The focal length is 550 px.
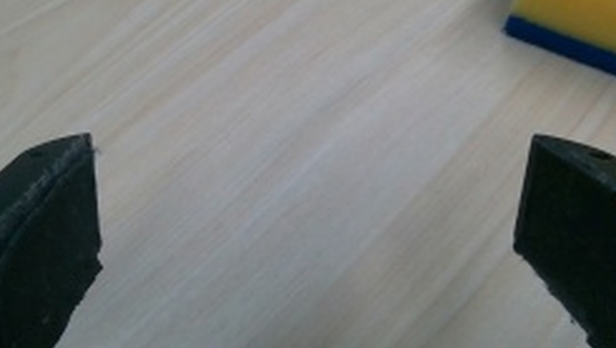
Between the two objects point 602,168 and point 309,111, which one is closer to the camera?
point 602,168

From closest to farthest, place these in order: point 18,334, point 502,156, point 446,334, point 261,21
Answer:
point 18,334, point 446,334, point 502,156, point 261,21

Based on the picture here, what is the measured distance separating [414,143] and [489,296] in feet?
0.162

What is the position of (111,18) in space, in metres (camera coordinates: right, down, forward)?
(-0.077, -0.061, 0.203)

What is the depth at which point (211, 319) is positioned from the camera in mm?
145

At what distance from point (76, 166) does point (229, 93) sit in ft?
0.333

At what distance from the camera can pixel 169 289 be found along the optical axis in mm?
149

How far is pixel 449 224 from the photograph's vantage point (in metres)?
0.157

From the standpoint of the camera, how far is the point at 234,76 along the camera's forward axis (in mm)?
187

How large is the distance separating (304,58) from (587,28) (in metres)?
0.090

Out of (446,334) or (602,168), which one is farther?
(446,334)

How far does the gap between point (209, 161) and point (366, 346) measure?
0.233 feet

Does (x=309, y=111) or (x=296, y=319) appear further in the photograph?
(x=309, y=111)

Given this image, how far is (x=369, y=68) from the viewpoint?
0.187 metres

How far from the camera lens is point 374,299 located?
5.79 inches

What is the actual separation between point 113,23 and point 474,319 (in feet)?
0.529

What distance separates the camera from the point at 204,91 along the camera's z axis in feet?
0.602

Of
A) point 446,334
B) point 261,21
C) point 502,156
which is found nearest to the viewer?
point 446,334

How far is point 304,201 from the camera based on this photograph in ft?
0.530

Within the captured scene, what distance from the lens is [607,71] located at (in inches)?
7.10

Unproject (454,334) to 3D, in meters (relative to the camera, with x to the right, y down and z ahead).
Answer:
(0.036, 0.040, 0.142)

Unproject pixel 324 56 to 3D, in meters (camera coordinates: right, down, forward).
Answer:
(0.005, -0.041, 0.190)

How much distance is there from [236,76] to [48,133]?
0.067 meters
